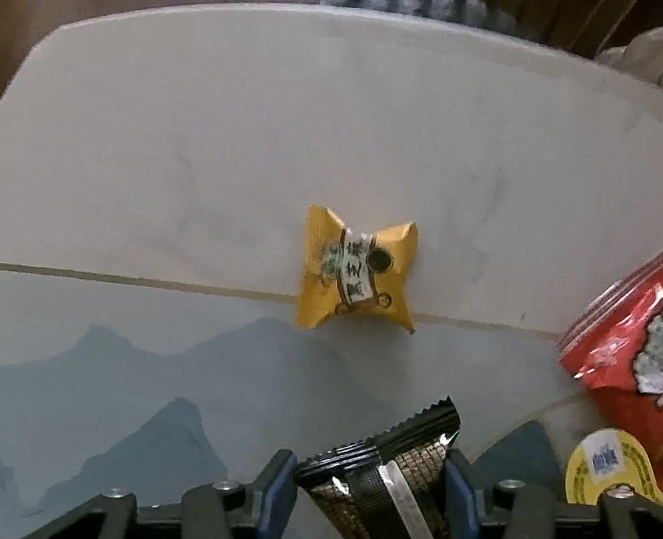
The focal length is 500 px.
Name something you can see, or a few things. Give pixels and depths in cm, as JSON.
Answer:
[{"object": "worktop", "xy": [239, 131], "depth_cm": 25.9}, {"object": "black wafer packet", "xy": [397, 501], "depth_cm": 13.2}]

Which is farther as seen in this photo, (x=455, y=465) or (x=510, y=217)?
(x=510, y=217)

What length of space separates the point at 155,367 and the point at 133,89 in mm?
164

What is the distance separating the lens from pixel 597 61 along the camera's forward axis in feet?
2.147

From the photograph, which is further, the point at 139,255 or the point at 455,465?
the point at 139,255

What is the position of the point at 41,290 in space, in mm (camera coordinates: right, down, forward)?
(-154, 6, 234)

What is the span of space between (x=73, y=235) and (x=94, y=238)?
0.046ft

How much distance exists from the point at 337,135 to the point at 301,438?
0.154 m

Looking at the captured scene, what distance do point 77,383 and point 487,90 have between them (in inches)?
10.75

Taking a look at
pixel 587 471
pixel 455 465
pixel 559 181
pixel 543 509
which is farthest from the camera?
pixel 559 181

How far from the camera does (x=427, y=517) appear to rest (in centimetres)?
13.1

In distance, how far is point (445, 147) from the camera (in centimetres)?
25.9

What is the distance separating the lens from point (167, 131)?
26.0 cm

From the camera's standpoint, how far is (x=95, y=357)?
224 mm

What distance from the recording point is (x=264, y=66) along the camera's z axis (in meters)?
0.272

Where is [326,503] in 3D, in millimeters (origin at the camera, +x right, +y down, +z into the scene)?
(-2, 69, 136)

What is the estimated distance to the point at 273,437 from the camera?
0.215m

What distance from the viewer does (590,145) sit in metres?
0.263
